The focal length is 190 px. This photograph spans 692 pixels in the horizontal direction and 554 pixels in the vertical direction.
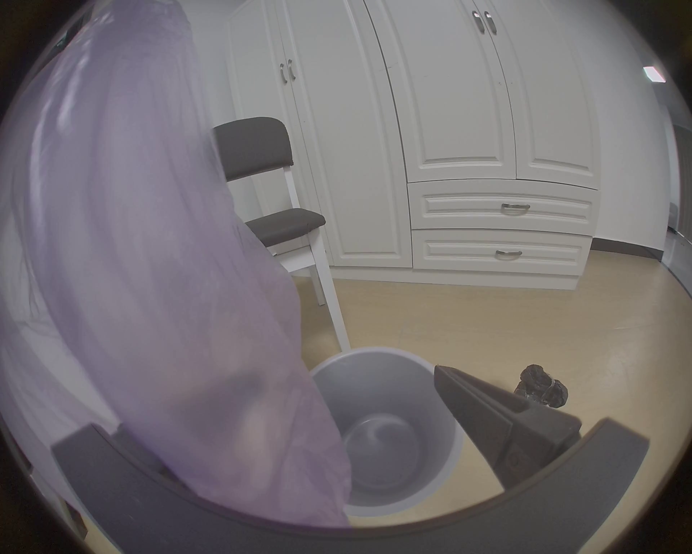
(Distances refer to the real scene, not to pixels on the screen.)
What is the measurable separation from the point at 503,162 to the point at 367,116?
50.4 centimetres

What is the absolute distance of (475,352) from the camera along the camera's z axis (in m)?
0.464

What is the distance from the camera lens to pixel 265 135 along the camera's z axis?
0.502 meters

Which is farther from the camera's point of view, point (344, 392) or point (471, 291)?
point (471, 291)

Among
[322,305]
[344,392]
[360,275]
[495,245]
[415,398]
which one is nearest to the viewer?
[415,398]

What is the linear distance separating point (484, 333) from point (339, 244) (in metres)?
0.710

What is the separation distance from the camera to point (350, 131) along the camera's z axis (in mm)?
605

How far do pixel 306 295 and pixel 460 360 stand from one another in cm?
74.0

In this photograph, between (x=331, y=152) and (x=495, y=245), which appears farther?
(x=331, y=152)

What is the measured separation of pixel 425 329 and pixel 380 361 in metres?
0.381

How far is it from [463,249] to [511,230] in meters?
0.201

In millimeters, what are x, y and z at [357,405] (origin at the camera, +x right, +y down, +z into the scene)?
(24, 265, 340)

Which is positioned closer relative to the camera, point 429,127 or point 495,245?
point 429,127

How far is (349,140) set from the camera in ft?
2.054

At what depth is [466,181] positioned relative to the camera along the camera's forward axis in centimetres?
53.5

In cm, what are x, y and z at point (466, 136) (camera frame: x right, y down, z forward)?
(40.0, -46.8, 46.2)

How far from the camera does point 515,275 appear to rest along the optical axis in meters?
0.616

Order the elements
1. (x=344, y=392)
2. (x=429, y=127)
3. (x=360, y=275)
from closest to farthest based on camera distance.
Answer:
(x=344, y=392)
(x=429, y=127)
(x=360, y=275)

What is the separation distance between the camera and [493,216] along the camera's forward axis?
549mm

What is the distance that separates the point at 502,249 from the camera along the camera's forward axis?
1.937ft

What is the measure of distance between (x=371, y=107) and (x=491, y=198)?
21.10 inches

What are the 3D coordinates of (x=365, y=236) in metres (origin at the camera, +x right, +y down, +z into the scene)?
(0.087, -0.182, 0.823)

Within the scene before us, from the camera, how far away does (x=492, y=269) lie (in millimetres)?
649
